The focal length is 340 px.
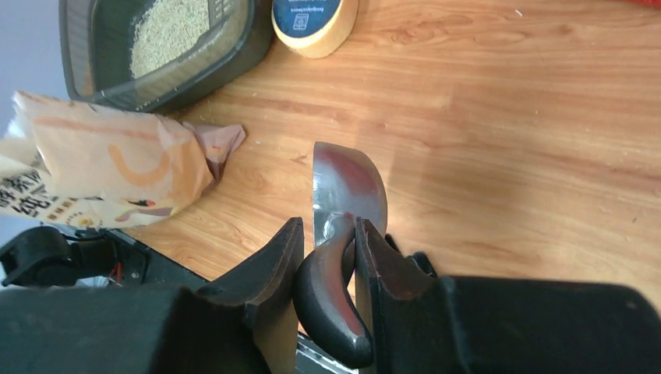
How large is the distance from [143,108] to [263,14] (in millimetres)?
224

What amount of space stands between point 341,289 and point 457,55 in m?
0.31

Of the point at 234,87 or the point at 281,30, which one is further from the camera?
the point at 234,87

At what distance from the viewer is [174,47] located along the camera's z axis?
548 mm

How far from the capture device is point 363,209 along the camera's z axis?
0.17m

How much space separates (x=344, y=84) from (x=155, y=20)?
0.41 metres

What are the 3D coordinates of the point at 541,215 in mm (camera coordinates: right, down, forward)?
(188, 27, 291)

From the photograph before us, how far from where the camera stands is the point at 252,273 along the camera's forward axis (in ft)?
0.28

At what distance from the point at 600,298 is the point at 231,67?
1.489ft

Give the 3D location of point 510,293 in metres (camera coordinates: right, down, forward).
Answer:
(0.018, 0.011, 0.033)

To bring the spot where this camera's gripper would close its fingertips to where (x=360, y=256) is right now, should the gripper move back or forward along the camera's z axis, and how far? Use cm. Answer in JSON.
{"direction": "back", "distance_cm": 4.7}

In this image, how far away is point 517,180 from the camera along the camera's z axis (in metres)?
0.30

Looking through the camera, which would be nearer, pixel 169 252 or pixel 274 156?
pixel 274 156

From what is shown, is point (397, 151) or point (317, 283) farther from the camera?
point (397, 151)

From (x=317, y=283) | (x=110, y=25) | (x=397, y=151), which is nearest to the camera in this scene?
(x=317, y=283)

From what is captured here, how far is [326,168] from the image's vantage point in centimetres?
17.2

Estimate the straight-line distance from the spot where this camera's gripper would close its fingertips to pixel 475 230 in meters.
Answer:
0.22

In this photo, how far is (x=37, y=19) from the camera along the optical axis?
66.3 cm

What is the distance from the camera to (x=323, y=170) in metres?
0.17

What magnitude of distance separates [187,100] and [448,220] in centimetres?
39.5

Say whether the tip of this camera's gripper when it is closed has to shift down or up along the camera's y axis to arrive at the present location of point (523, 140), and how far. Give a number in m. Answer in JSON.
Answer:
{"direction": "up", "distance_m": 0.058}

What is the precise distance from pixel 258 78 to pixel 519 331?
0.48 m

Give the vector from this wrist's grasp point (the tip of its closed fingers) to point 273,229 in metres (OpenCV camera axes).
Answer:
(-0.063, 0.040, 0.286)

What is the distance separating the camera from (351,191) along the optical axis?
0.553 feet

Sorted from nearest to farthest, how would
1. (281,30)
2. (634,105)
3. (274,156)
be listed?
(634,105)
(281,30)
(274,156)

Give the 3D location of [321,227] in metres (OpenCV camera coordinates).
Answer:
(-0.003, 0.020, 0.159)

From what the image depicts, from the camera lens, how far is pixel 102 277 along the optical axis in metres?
0.60
